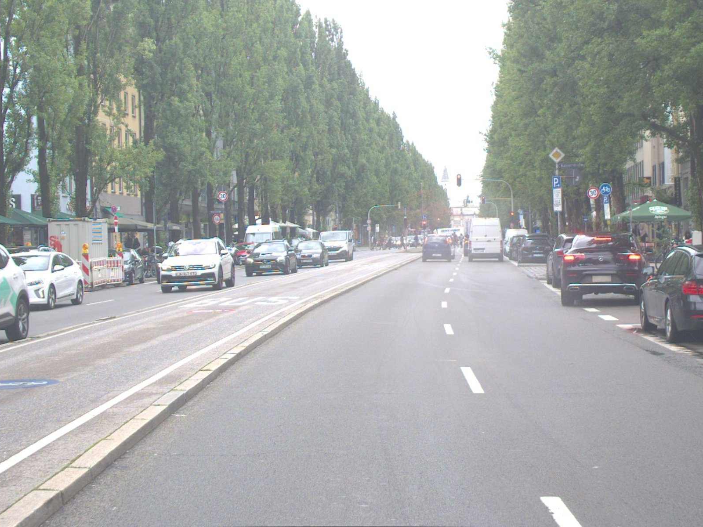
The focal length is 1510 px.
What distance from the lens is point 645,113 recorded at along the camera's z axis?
50.5 metres

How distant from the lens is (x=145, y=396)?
540 inches

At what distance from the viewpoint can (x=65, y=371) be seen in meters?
16.5

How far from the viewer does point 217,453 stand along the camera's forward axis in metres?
10.5

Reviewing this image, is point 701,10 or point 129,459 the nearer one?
point 129,459

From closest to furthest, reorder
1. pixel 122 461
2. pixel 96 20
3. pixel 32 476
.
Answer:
pixel 32 476 < pixel 122 461 < pixel 96 20

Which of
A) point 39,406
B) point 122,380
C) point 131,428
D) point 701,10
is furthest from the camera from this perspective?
point 701,10

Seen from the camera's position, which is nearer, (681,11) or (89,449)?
(89,449)

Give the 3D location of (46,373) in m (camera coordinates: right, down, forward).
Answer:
(-3.31, 1.19, 16.34)

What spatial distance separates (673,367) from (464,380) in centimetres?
305

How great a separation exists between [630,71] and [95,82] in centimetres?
3067

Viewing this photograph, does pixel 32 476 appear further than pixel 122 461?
No

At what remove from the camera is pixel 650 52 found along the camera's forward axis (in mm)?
41878

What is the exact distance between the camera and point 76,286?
38.1m

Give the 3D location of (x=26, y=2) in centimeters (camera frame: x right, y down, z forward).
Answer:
(-1312, -1045, 6052)

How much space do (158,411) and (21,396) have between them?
6.69ft

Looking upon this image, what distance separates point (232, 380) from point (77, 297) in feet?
75.4

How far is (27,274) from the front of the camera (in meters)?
23.9

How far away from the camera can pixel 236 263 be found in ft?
154

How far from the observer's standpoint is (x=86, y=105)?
2621 inches

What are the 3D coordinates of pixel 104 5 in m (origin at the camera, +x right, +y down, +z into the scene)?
(-10.83, -11.26, 65.90)

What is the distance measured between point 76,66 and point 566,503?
54.9 m

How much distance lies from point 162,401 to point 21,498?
186 inches
